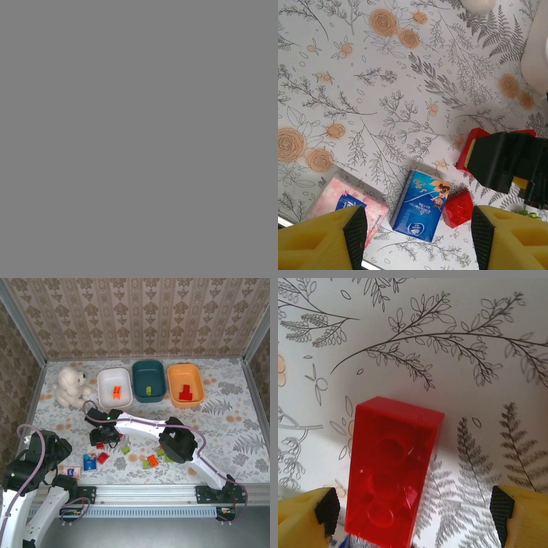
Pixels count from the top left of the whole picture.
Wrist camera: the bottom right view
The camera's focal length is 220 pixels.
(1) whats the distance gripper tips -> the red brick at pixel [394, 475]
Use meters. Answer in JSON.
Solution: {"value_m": 0.015}
